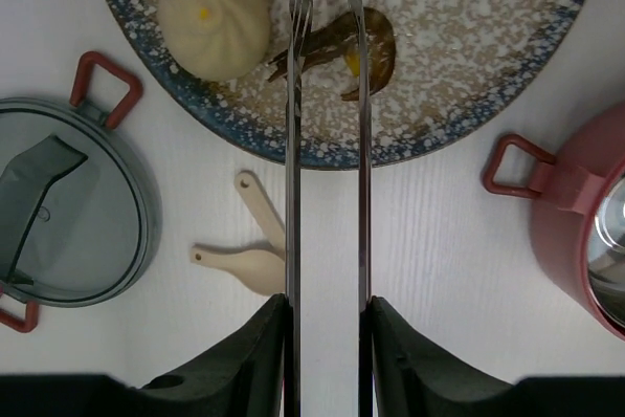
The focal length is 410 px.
Straight-line range from the fingertips to the speckled plate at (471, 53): 0.180 m.
The along-axis distance from the fingertips to the red handle at (91, 59) works out to 0.167 m.
To center on the red handle at (91, 59), the arm must translate left.
